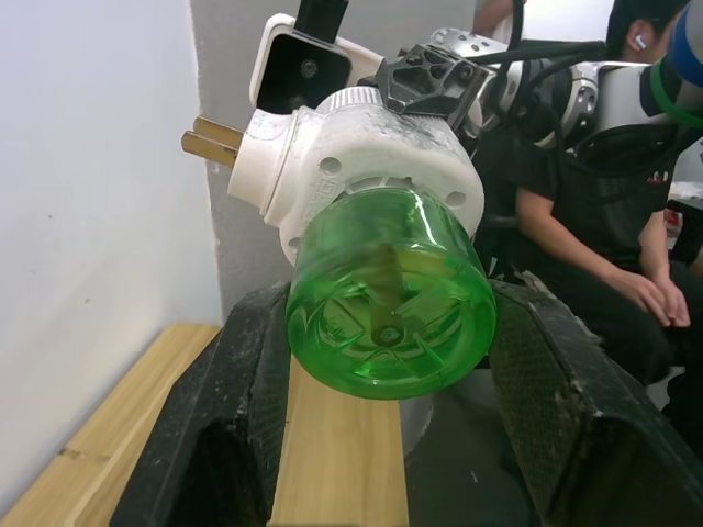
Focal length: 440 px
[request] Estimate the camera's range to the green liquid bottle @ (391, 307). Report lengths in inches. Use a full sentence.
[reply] The green liquid bottle @ (391, 307) has a depth from the camera of 3.4 in.
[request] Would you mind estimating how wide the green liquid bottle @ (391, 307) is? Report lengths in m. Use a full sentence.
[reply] The green liquid bottle @ (391, 307) is roughly 0.039 m across.
